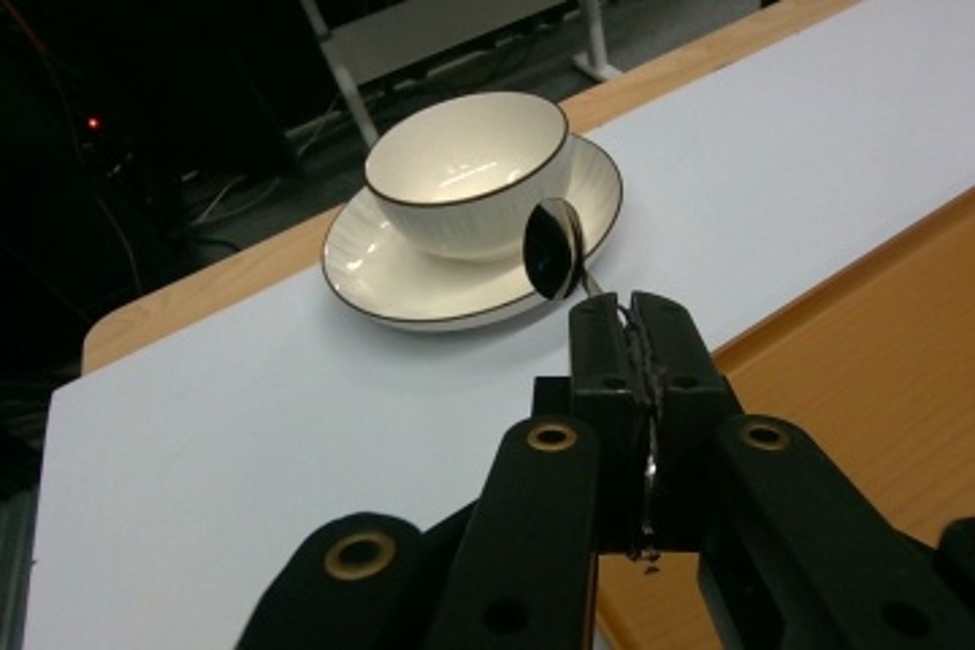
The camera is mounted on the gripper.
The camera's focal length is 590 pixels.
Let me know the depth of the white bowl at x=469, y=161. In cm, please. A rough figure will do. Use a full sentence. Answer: Measured from the camera, the white bowl at x=469, y=161 is 37 centimeters away.
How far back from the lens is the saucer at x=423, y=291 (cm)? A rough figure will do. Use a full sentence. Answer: The range from the camera to the saucer at x=423, y=291 is 34 centimeters.
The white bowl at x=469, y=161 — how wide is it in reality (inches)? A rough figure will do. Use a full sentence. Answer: Width-wise, the white bowl at x=469, y=161 comes in at 4 inches.
